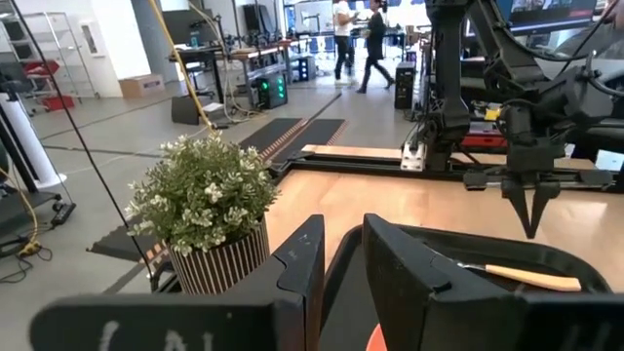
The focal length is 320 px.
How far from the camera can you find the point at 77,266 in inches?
74.16

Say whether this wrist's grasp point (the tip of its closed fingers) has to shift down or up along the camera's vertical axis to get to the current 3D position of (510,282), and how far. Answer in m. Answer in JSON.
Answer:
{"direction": "down", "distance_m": 0.126}

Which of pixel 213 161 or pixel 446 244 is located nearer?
pixel 213 161

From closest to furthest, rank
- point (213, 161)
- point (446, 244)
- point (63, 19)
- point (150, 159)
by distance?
point (213, 161) → point (446, 244) → point (150, 159) → point (63, 19)

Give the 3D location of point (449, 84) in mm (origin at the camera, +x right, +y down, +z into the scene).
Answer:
(281, -196, 653)

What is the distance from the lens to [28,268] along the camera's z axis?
1910 mm

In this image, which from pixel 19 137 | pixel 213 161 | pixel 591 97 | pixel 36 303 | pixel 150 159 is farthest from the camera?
pixel 150 159

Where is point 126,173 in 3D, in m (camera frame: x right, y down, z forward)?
(-1.683, -0.050, 2.802)

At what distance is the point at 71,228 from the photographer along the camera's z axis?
226.2 cm

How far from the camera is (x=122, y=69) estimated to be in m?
5.203

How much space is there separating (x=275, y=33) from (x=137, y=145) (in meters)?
2.640

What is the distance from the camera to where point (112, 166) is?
2994 mm

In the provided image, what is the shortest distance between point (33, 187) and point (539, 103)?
10.960ft

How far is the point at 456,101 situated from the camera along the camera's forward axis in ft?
2.165

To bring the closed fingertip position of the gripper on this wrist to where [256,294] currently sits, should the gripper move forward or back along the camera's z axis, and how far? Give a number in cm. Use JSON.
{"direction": "back", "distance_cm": 5.1}

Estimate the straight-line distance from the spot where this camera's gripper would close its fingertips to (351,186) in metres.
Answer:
0.621

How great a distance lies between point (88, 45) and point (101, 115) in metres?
1.345

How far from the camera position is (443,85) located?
25.88 inches

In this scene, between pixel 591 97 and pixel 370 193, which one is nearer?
pixel 591 97

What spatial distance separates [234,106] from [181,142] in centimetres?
413.5

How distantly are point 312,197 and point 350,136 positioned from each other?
2.607 m

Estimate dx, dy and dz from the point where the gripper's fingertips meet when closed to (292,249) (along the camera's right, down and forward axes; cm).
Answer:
(-1.5, -0.2, -3.2)

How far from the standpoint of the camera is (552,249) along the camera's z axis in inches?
18.19

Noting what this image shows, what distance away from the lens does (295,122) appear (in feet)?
12.453

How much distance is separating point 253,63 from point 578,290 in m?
4.631

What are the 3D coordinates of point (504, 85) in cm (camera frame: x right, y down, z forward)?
(29.5, -14.5, 48.6)

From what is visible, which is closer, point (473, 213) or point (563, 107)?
point (563, 107)
